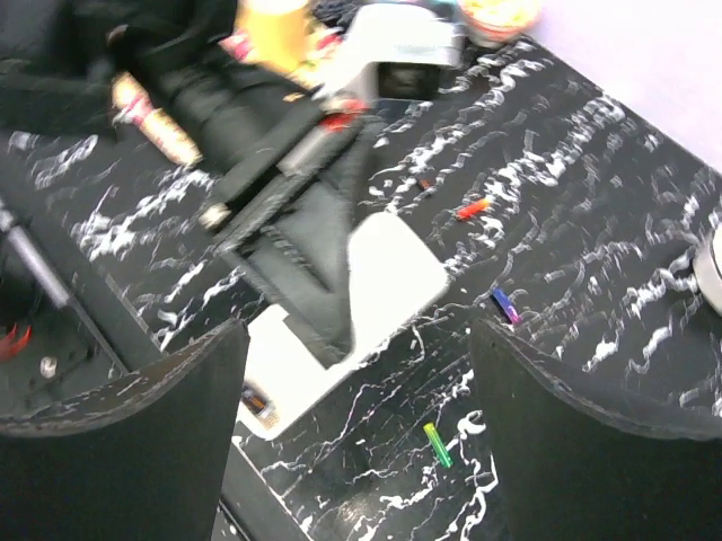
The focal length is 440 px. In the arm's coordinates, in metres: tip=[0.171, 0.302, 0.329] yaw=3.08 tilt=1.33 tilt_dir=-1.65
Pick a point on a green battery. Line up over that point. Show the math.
Green battery: at (430, 428)
Going straight down, the gripper lands at: (342, 438)
Offset right in the image: about 0.087 m
Offset up in the image: about 0.008 m
Image right, in the arm's axes = (cos(yaw), sin(yaw)) = (cos(3.08), sin(3.08)) = (-0.998, 0.062)
Image up, in the arm's axes = (-sin(yaw), cos(yaw)) = (-0.062, -0.998)
Move = offset right * image right + offset up * image up = 0.087 * (-0.998, 0.062) + 0.008 * (-0.062, -0.998) = (-0.087, -0.003) m
Goal = tip + move = (0.171, 0.302) + (-0.087, -0.003) = (0.084, 0.299) m
Distance to move = sqrt((-0.087)^2 + (-0.003)^2) = 0.087 m
Lined up before the move (within 0.02 m)? 0.087 >= 0.02, so no
